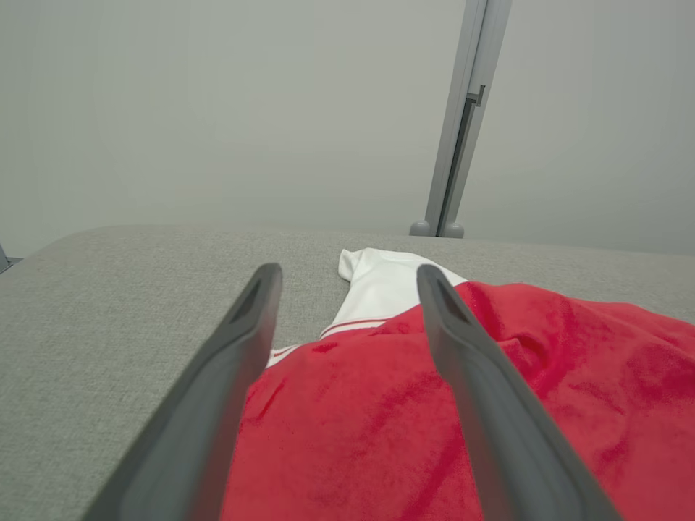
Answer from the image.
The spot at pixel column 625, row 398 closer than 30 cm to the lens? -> yes
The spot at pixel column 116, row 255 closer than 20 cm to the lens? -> no
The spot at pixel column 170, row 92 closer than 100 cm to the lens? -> yes
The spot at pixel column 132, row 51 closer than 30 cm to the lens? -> no
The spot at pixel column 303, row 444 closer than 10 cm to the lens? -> no
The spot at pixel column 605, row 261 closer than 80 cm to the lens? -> yes
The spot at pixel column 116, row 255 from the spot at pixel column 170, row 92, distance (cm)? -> approximately 40.3 cm
